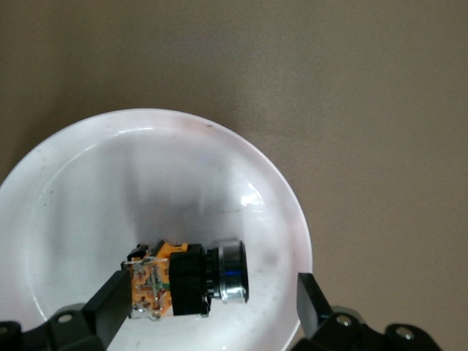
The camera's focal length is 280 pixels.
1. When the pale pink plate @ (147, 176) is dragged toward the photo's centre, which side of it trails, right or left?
left
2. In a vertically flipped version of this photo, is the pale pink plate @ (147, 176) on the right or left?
left
